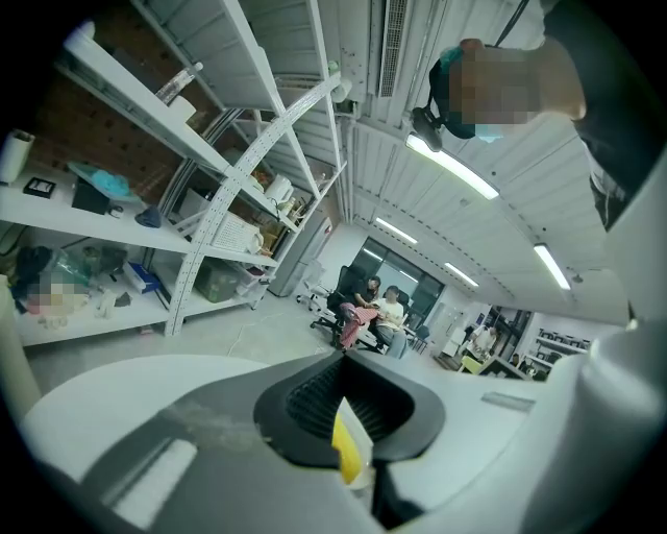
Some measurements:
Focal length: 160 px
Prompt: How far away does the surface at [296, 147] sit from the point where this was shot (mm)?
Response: 833

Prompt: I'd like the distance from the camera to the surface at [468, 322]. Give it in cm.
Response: 424.4

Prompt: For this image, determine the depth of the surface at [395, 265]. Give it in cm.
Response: 451.0

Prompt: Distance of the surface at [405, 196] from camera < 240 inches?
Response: yes

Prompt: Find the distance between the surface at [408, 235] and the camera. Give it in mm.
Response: 3528

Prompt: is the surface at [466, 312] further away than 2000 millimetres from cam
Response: yes

